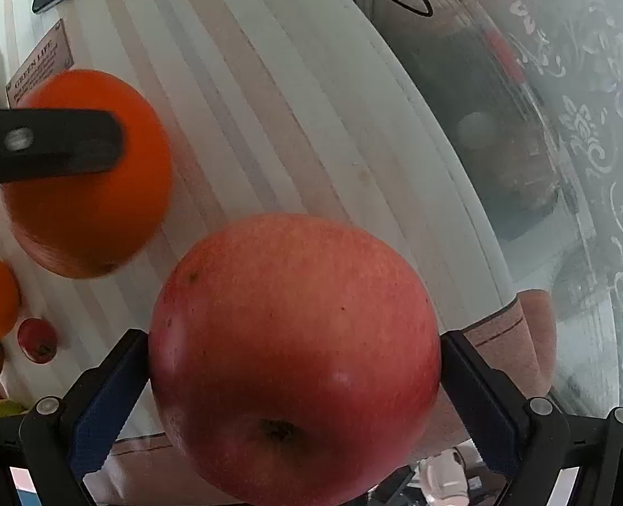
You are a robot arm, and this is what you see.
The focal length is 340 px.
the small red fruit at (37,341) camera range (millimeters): 165
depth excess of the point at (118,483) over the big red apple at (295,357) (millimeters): 133
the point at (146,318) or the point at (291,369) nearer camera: point at (291,369)
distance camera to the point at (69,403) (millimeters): 64
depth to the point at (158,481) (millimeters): 195
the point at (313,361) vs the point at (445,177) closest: point at (313,361)
